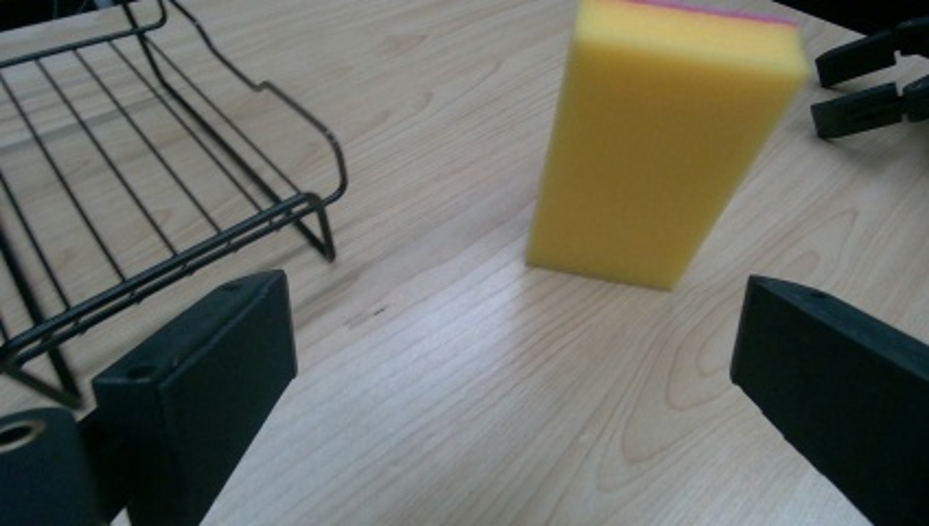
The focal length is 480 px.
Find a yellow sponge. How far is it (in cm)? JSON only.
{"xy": [684, 77], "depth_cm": 14.3}
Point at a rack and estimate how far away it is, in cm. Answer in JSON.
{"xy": [202, 191], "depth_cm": 24.3}
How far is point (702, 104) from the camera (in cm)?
14.8
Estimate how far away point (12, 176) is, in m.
0.241
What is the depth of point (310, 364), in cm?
18.8
